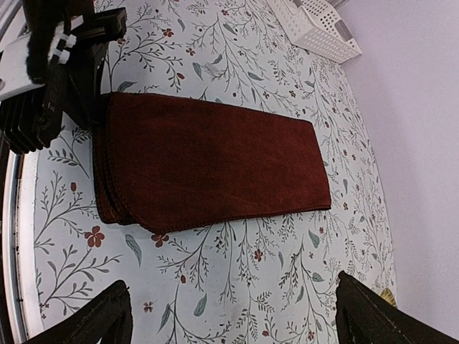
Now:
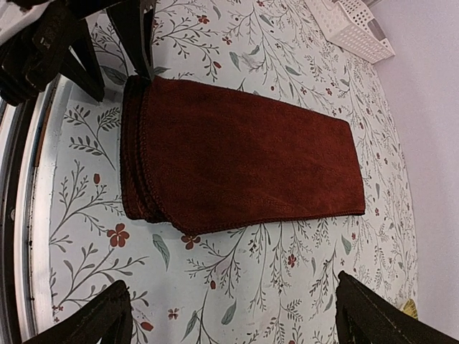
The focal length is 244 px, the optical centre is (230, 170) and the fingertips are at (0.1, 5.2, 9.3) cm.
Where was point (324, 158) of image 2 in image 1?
[286, 157]
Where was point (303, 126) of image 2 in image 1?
[264, 129]
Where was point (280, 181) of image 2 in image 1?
[241, 182]
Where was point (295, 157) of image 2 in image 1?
[256, 158]
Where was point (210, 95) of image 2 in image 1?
[172, 106]
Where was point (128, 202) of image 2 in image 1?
[102, 208]
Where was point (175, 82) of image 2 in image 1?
[139, 96]
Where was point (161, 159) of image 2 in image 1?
[128, 169]
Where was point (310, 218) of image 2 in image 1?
[274, 214]
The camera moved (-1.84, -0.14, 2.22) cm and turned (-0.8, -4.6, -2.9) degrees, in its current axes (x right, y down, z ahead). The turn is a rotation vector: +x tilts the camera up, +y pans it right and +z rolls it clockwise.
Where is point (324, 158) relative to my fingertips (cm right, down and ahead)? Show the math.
In image 1: (286, 157)
Lens distortion: too large to triangulate
Depth ≈ 31.5 cm
Right of the camera ≈ 12.8 cm
Down from the camera ≈ -1.6 cm
Offset = (right, down, depth) - fingertips = (12.8, -1.6, 31.5) - (0.1, 5.2, 9.3) = (12.7, -6.8, 22.2) cm
If I closed now, would that point be between the fingertips? no
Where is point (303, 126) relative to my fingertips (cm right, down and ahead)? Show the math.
In image 1: (264, 129)
Lens distortion: too large to triangulate
Depth ≈ 30.6 cm
Right of the camera ≈ 9.5 cm
Down from the camera ≈ -5.7 cm
Offset = (right, down, depth) - fingertips = (9.5, -5.7, 30.6) - (0.1, 5.2, 9.3) = (9.4, -10.9, 21.3) cm
If I closed now, would that point be between the fingertips? no
